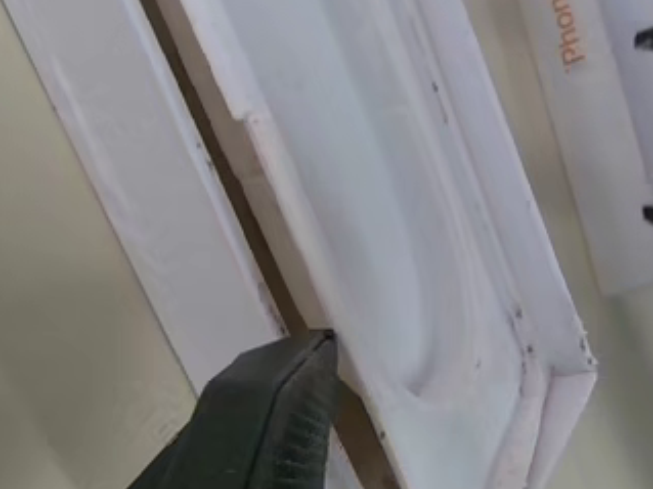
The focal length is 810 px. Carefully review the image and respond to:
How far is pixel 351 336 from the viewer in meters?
0.119

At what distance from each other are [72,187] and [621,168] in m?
0.232

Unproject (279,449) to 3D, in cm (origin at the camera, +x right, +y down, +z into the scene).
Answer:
(-0.4, 2.0, 7.8)

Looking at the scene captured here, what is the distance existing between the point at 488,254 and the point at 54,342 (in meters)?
0.120

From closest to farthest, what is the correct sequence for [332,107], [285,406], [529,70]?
[285,406]
[332,107]
[529,70]

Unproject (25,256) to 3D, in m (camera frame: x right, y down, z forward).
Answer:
(-0.037, 0.002, 0.105)

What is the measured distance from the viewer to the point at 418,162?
0.626ft

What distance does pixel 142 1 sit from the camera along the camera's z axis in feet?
0.355

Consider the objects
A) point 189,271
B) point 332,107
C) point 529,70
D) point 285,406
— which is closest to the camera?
point 285,406

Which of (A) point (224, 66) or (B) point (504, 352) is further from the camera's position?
(B) point (504, 352)

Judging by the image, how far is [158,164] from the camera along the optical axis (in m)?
0.110

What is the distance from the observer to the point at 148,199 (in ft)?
0.368

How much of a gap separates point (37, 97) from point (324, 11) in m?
0.081

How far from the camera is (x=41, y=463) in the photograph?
0.099 metres

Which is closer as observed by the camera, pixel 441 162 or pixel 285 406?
pixel 285 406

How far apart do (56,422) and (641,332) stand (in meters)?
0.260

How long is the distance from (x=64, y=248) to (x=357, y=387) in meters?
0.044

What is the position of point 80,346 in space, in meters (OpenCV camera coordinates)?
(-0.031, 0.013, 0.108)

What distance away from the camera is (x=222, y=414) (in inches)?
3.24

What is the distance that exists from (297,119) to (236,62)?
5.0 centimetres

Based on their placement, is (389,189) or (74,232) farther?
(389,189)

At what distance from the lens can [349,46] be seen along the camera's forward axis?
180 millimetres

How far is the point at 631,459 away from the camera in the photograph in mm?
257
